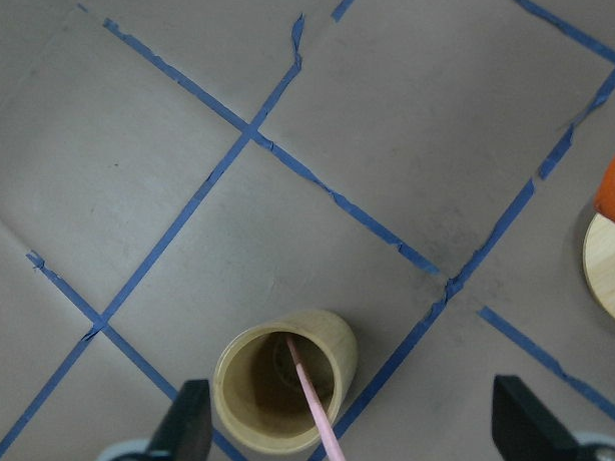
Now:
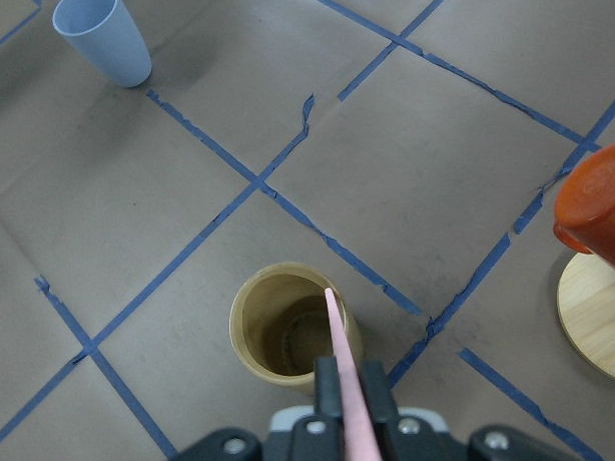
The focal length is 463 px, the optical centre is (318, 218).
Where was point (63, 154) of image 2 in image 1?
[23, 108]
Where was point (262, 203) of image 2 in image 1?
[259, 157]
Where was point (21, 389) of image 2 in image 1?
[40, 367]
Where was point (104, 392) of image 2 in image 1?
[124, 366]
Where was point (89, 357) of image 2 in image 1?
[101, 333]
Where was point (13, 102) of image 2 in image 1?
out of view
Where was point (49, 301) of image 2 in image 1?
[47, 277]
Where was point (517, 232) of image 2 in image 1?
[542, 177]
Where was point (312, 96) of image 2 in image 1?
[301, 17]
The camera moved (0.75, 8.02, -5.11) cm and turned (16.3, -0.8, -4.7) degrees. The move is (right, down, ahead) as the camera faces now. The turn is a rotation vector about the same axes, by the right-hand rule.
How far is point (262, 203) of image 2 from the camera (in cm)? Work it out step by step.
Match in image 1: (259, 157)
Lens distortion: small
Without the rotation = (259, 157) rotated by (-16.3, 0.8, 4.7) degrees = (265, 285)
Disparity in y = 285 - 203 = 82 px
Pixels from centre = 285 - 218 = 67 px
Depth = (focal length · move down - pixels from centre · move ahead) / disparity = (463 · 8.02 - 67 · (-5.11)) / 82 = (3713.26 - (-342.37)) / 82 = 4055.63 / 82 = 49.5 cm
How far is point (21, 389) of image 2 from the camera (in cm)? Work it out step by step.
Match in image 1: (40, 367)
Lens distortion: small
Without the rotation = (40, 367) rotated by (-16.3, 0.8, 4.7) degrees = (-8, 501)
Disparity in y = 501 - 389 = 112 px
Pixels from centre = 501 - 218 = 283 px
Depth = (focal length · move down - pixels from centre · move ahead) / disparity = (463 · 8.02 - 283 · (-5.11)) / 112 = (3713.26 - (-1446.13)) / 112 = 5159.39 / 112 = 46.1 cm
